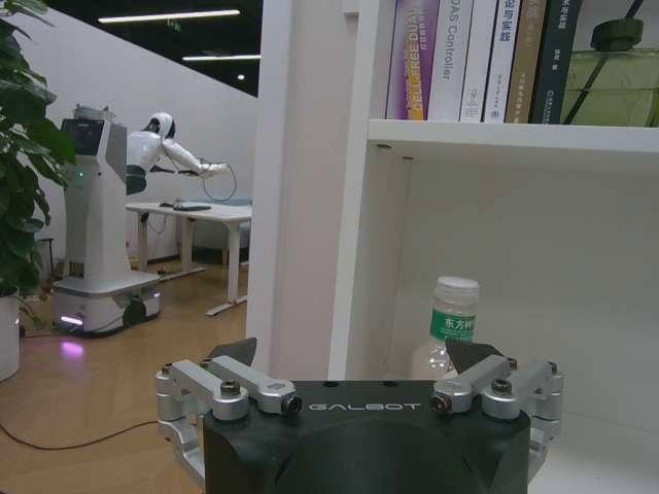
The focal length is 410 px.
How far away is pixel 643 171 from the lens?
43.1 centimetres

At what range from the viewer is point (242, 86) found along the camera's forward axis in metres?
6.020

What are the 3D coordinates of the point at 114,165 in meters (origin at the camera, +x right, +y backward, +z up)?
(-1.255, -2.340, 0.503)

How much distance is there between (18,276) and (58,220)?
166.6 cm

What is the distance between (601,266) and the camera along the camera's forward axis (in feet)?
1.697

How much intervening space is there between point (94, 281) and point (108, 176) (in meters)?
0.618

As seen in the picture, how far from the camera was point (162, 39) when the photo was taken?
5.795 metres

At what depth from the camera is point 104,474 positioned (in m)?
1.350

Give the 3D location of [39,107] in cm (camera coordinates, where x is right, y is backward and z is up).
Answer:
(-123.5, -170.4, 61.2)

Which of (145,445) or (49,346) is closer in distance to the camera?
(145,445)

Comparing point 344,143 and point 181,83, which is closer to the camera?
point 344,143

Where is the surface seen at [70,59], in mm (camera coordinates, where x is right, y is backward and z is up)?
(-2134, -3294, 1580)

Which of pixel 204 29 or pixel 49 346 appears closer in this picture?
pixel 49 346

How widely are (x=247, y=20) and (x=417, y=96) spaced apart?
6519 mm

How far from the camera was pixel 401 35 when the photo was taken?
0.399 metres

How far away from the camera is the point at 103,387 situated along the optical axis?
187.4cm

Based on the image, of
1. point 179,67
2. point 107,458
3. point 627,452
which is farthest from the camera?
point 179,67

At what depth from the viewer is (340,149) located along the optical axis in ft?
2.071

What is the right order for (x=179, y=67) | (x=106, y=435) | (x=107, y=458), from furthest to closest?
(x=179, y=67), (x=106, y=435), (x=107, y=458)

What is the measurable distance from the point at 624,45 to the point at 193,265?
165.30 inches

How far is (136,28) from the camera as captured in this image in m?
5.885

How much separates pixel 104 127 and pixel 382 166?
91.32 inches

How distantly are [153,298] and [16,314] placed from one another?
2.924ft
